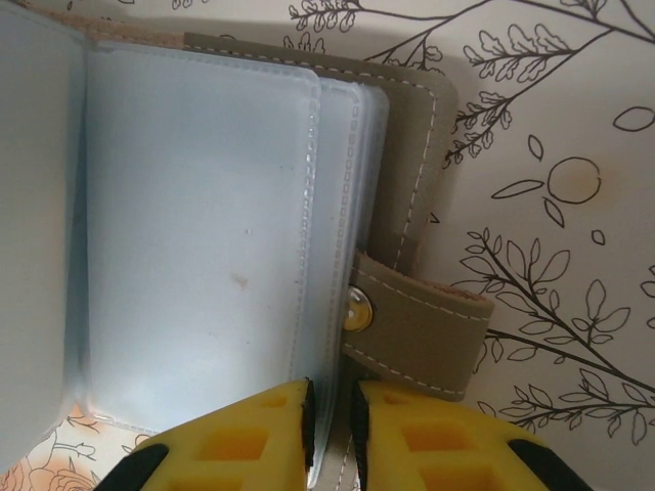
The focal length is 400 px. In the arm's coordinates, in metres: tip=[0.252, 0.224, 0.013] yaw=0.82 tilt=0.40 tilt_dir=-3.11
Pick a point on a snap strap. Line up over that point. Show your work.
Snap strap: pixel (420, 328)
Going straight down, the gripper lands at: (335, 397)
Offset right in the image: about 0.019 m
Offset up in the image: about 0.021 m
Image right, in the arm's axes = (cos(yaw), sin(yaw)) = (cos(0.82), sin(0.82)) = (0.682, 0.731)
Image up, in the arm's axes = (-sin(yaw), cos(yaw)) = (-0.731, 0.682)
Move = offset right * image right + offset up * image up = 0.019 * (0.682, 0.731) + 0.021 * (-0.731, 0.682) = (-0.002, 0.028) m
New position = tip + move = (0.252, 0.224) + (-0.002, 0.028) = (0.250, 0.252) m
Length of the move = sqrt((-0.002)^2 + 0.028^2) = 0.028 m
Lined up before moving (within 0.02 m)? 0.028 >= 0.02, so no
